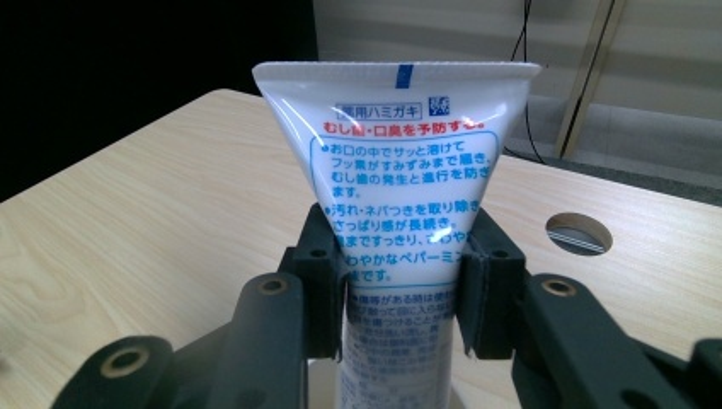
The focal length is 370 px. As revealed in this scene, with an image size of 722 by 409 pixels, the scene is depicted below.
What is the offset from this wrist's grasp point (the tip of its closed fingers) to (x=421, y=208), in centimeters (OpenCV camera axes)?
(0.5, -0.6, -3.1)

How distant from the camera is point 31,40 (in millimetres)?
764

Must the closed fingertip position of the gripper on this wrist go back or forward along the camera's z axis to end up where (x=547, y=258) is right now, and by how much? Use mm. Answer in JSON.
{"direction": "forward", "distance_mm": 179}

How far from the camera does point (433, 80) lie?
0.08 m

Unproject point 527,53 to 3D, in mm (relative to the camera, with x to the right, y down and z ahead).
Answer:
(565, -510, 1248)

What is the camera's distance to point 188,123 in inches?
20.62

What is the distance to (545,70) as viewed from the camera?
125.5cm

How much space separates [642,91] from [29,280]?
1.51 metres

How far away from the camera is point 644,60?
1.10 m

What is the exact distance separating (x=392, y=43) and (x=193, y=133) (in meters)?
1.17

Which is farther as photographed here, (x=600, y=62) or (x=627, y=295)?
(x=600, y=62)

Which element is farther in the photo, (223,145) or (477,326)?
(223,145)

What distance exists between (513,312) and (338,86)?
0.06 meters

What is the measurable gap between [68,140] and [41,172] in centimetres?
9.4

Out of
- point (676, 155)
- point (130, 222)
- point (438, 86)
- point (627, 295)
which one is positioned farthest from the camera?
point (676, 155)

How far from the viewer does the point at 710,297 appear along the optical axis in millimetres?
255

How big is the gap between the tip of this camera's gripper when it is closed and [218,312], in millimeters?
219

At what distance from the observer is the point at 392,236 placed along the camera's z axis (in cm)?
8.2

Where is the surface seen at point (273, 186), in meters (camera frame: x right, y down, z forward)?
(-0.093, -0.018, 0.395)

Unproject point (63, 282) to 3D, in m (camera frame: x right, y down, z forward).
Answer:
(-0.259, 0.068, 0.320)

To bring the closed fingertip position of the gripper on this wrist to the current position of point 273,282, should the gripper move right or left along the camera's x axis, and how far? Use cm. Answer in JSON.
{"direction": "left", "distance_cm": 2.6}

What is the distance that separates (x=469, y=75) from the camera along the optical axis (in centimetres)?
7.8

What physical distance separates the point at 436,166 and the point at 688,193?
1593mm

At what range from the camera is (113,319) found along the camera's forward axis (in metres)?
0.29

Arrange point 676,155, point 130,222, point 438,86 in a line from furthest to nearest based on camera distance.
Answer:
point 676,155
point 130,222
point 438,86

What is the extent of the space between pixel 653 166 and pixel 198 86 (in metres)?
1.55

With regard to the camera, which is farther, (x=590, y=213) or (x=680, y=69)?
(x=680, y=69)
